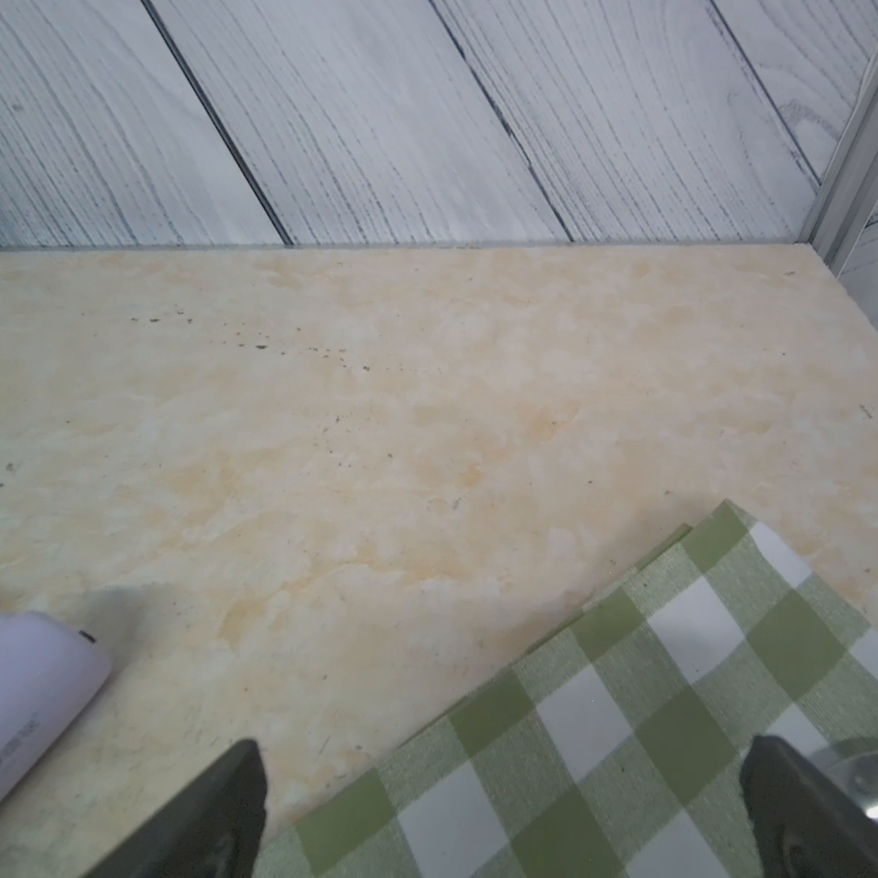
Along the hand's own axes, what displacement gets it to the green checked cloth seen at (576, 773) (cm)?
Shift 1.8cm to the right, 5.3cm down and 3.0cm forward.

